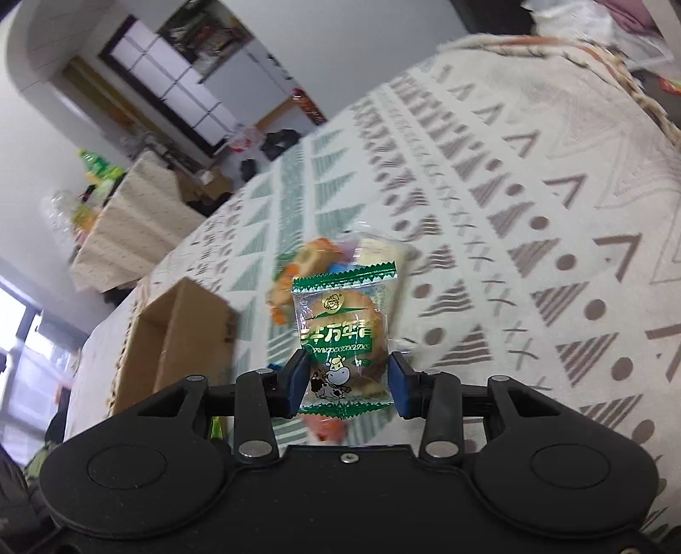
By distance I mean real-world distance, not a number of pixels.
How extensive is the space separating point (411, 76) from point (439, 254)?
1.319ft

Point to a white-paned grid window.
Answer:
(170, 81)

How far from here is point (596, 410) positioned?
13.8 centimetres

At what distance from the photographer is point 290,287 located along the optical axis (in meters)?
0.317

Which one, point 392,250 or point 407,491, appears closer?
point 407,491

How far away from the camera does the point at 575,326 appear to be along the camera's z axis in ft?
0.560

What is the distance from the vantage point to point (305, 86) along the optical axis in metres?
1.326

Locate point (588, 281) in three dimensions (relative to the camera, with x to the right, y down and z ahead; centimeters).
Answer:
(16.8, 0.1, 17.7)

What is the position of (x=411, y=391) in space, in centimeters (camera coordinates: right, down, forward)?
(1.9, 3.4, 9.2)

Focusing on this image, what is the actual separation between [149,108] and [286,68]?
229.5cm

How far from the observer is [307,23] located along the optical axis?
3.470 ft

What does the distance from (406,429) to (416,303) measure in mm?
104

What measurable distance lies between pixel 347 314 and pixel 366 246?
0.150 m

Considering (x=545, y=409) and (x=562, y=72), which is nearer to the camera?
(x=545, y=409)

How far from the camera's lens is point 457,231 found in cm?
27.7

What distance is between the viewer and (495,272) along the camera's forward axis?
0.758 ft

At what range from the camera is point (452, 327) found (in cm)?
23.2

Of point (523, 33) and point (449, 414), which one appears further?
point (523, 33)
